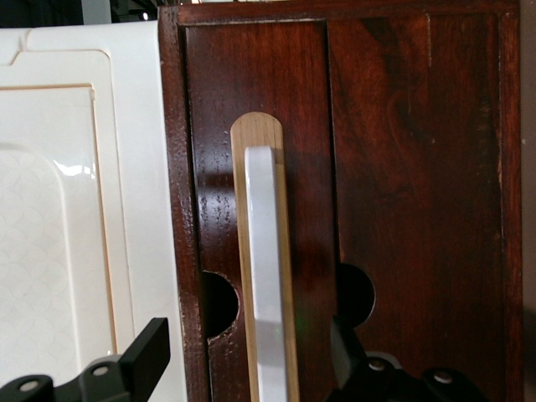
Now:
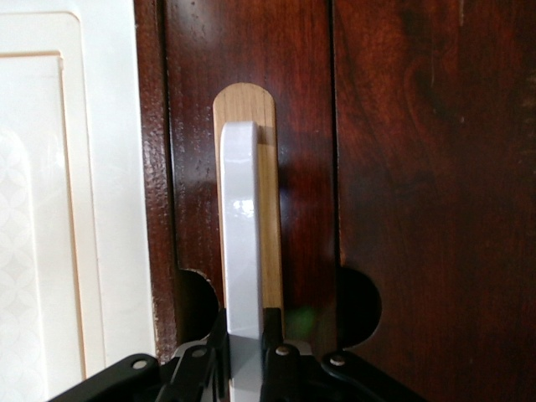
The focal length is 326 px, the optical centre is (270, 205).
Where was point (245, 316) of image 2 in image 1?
[270, 308]
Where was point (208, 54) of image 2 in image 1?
[225, 88]
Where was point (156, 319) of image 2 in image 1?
[182, 316]
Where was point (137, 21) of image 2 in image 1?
[162, 59]
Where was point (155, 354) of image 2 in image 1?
[182, 348]
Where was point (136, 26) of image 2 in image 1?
[161, 63]
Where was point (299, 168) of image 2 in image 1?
[304, 182]
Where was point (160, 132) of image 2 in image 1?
[184, 154]
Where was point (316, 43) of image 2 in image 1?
[315, 79]
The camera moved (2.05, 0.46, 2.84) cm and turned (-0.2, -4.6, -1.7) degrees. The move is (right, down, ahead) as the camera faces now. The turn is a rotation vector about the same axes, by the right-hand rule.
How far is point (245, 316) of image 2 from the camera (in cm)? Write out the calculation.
Same point in image 1: (270, 308)
Lens distortion: small
Corrected for the turn = (270, 308) rotated by (0.2, 4.6, 1.7) degrees = (293, 307)
Disparity in x = 293 - 245 = 48 px
Pixels from centre = 293 - 270 = 23 px
Depth = (focal length · move right - pixels from centre · move ahead) / disparity = (326 · 2.05 - 23 · 2.84) / 48 = (668.3 - 65.32) / 48 = 602.98 / 48 = 12.6 cm
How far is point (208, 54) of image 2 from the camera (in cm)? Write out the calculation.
Same point in image 1: (225, 88)
Lens distortion: small
Corrected for the turn = (225, 88) rotated by (0.2, 4.6, 1.7) degrees = (255, 87)
Disparity in x = 255 - 208 = 47 px
Pixels from centre = 255 - 270 = -15 px
Depth = (focal length · move right - pixels from centre · move ahead) / disparity = (326 · 2.05 - (-15) · 2.84) / 47 = (668.3 - (-42.6)) / 47 = 710.9 / 47 = 15.1 cm
